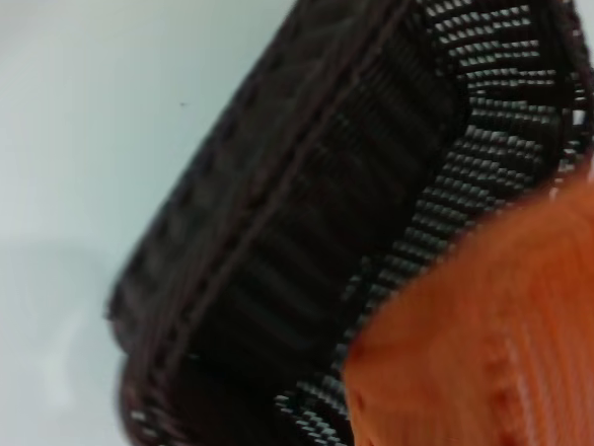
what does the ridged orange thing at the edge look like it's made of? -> soft rubber or silicone, by the look of it
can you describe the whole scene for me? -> a dark woven basket sits at an angle on a pale, plain surface, and no items can be seen in the part of it that's in view. a ridged orange piece, probably part of the gripper, covers the lower right. the picture is a bit blurry.
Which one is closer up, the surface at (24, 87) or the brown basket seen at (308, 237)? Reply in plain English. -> Pretty sure it's the surface at (24, 87).
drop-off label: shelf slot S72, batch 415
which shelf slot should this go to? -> it should go to shelf slot S72.
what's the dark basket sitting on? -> a pale, smooth surface
